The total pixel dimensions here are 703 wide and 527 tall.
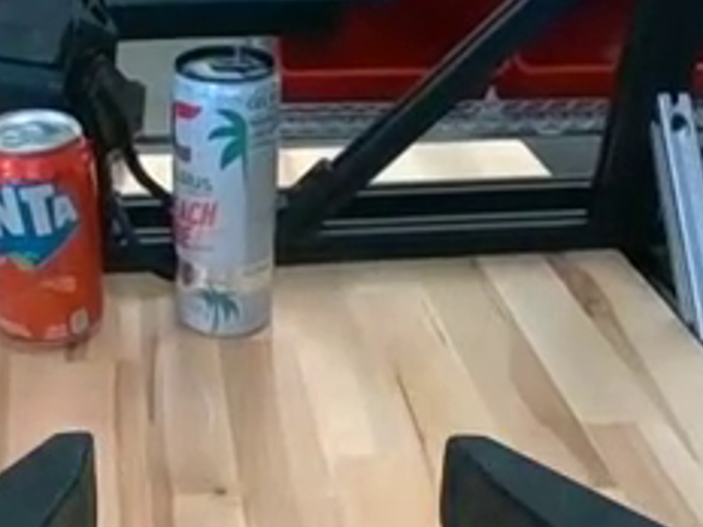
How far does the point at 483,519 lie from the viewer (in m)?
0.096

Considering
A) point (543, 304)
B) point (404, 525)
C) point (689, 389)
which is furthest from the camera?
point (543, 304)

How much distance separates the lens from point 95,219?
526 mm

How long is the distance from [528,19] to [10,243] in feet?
1.083

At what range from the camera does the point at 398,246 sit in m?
0.654

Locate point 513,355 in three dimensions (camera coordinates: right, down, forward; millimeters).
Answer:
(88, 52, 573)

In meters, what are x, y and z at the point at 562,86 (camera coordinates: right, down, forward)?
(0.471, -0.407, 2.397)

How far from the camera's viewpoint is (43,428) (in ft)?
1.577

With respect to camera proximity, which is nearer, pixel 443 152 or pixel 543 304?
pixel 543 304

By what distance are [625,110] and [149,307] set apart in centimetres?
31.7

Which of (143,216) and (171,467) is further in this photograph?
(143,216)

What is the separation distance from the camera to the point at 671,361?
58.0cm

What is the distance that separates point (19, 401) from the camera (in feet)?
1.633

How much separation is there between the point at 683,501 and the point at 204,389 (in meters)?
0.237

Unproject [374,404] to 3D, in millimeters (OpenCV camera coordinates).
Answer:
(10, 74, 522)

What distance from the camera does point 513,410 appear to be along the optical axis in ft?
1.732

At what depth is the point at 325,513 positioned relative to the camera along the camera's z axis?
0.449 meters

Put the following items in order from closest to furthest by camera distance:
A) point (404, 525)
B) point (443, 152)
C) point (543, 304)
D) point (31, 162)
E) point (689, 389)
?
point (404, 525), point (31, 162), point (689, 389), point (543, 304), point (443, 152)

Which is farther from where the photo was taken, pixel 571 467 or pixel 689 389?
pixel 689 389

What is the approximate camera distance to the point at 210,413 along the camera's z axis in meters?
0.502

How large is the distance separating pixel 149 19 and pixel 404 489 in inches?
25.88

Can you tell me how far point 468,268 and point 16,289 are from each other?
29.0 centimetres

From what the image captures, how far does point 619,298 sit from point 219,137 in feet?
0.907
